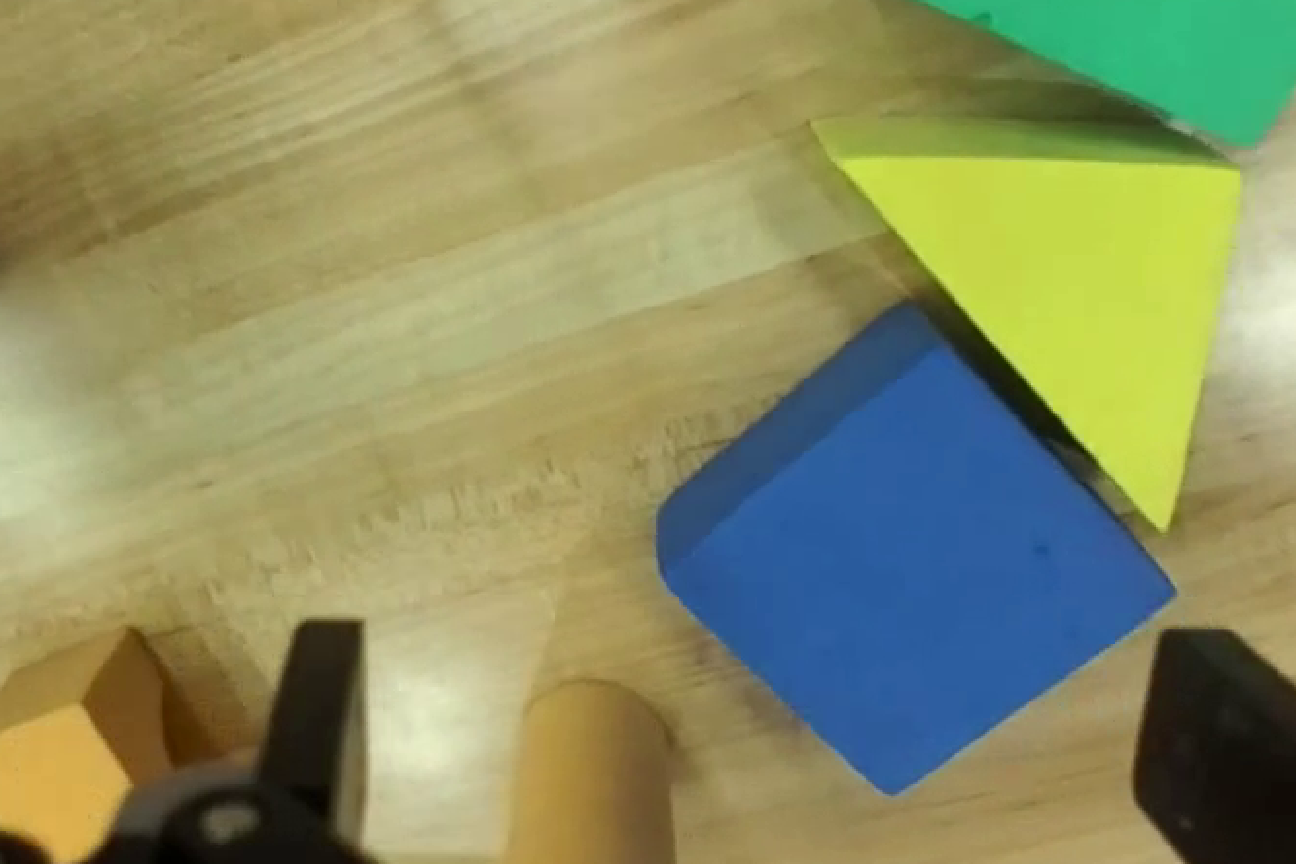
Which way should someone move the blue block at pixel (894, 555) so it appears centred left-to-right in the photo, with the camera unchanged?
left
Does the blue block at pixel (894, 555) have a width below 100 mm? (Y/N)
Y.
